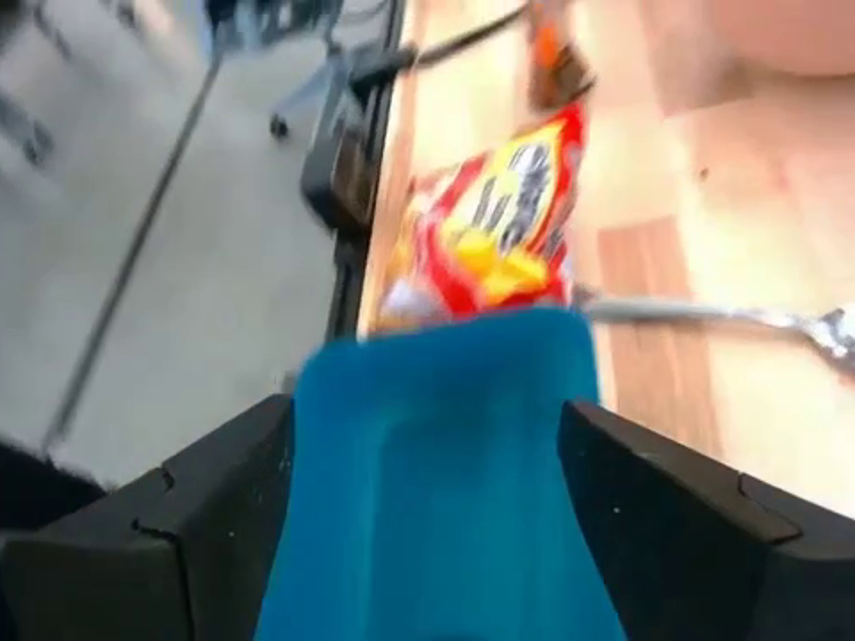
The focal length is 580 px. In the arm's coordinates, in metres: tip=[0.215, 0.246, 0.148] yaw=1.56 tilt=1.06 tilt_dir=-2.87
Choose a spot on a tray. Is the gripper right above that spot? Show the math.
Tray: pixel (430, 465)
Where the gripper would land: (584, 589)
Offset right in the picture: about -0.062 m
Offset up in the picture: about 0.060 m
Picture right, in the arm's axes = (cos(yaw), sin(yaw)) = (cos(1.56), sin(1.56)) = (0.011, 1.000)
Picture up, in the arm's axes = (-sin(yaw), cos(yaw)) = (-1.000, 0.011)
Move = offset right * picture right + offset up * picture up = -0.062 * (0.011, 1.000) + 0.060 * (-1.000, 0.011) = (-0.061, -0.061) m
Target = tip + move = (0.215, 0.246) + (-0.061, -0.061) = (0.154, 0.185) m
Distance to move = sqrt((-0.061)^2 + (-0.061)^2) = 0.086 m
Lined up (within 0.02 m)? 0.086 >= 0.02, so no
